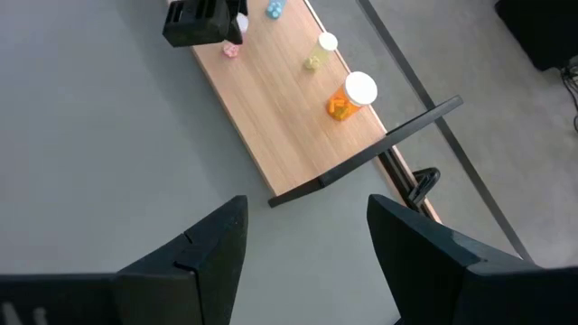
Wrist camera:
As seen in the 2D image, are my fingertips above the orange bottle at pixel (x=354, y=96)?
No

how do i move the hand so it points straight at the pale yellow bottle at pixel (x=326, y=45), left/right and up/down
Right: 4.1 cm; up: 6.3 cm

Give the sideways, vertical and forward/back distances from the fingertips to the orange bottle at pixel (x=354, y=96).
Right: 7.4 cm; up: 0.4 cm; forward: 27.3 cm

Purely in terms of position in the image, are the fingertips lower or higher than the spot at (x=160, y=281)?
Higher

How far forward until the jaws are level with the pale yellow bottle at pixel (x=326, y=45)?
Around 30.7 cm

